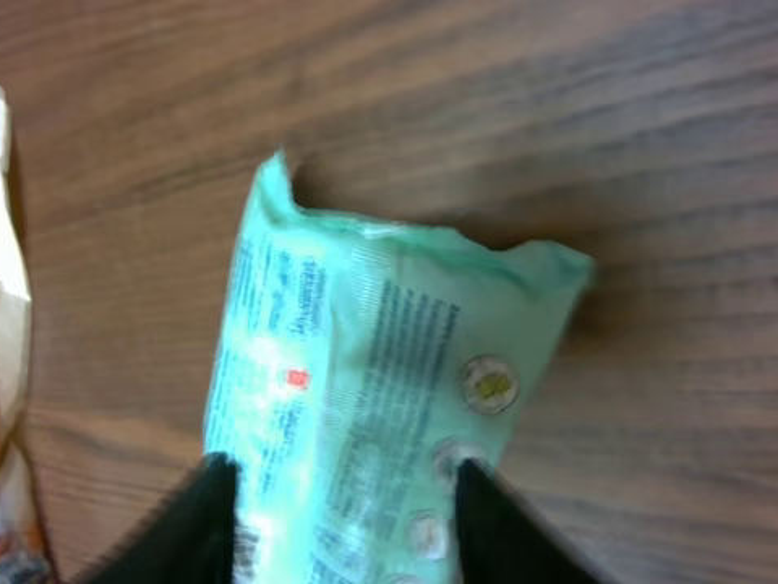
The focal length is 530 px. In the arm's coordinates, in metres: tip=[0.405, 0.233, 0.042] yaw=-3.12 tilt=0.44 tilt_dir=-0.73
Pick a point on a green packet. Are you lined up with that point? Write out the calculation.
Green packet: at (391, 330)
Going straight down, the gripper lands at: (405, 416)
Error right in the image ≈ -0.004 m
Error up in the image ≈ 0.021 m
Image right, in the arm's axes = (cos(yaw), sin(yaw)) = (cos(-3.12), sin(-3.12)) = (-1.000, -0.022)
Image up, in the arm's axes = (-sin(yaw), cos(yaw)) = (0.022, -1.000)
Move = error right × image right + error up × image up = -0.004 × (-1.000, -0.022) + 0.021 × (0.022, -1.000) = (0.004, -0.021) m
Goal = tip + move = (0.405, 0.233) + (0.004, -0.021) = (0.409, 0.212) m
Distance to move = √(0.004² + (-0.021)²) = 0.021 m
Lined up (within 0.02 m)? 0.021 ≥ 0.02, so no
